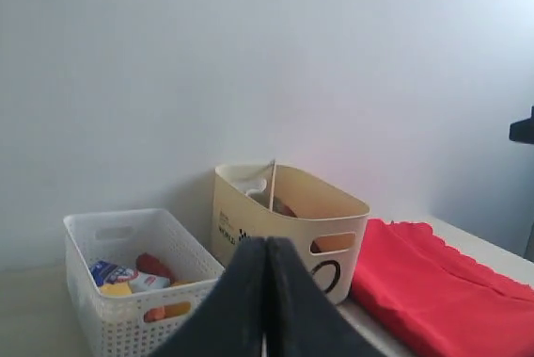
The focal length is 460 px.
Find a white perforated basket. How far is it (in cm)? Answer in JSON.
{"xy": [127, 329], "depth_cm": 46.8}
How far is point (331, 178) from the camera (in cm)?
88.1
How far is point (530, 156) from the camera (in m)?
1.25
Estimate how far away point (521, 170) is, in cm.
125.0
